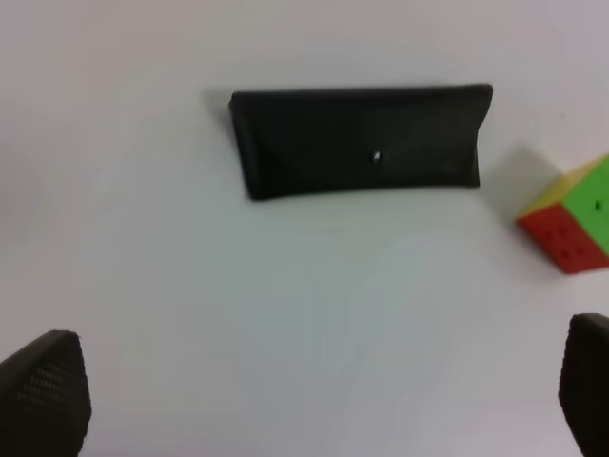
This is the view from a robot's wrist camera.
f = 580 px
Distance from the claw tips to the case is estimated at 0.267 m.
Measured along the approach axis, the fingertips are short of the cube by 0.226 m.
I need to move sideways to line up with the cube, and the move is 0.159 m to the right.
